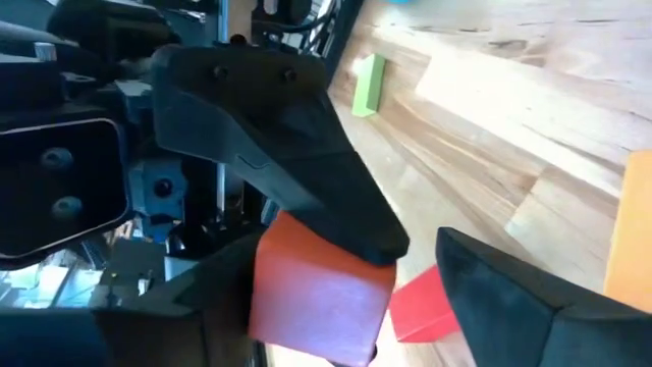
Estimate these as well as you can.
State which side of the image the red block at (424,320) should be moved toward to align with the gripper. left
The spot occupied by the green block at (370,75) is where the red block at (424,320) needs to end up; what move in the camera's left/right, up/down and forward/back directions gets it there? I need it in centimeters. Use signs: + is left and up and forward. 1.2, 19.1, 15.2
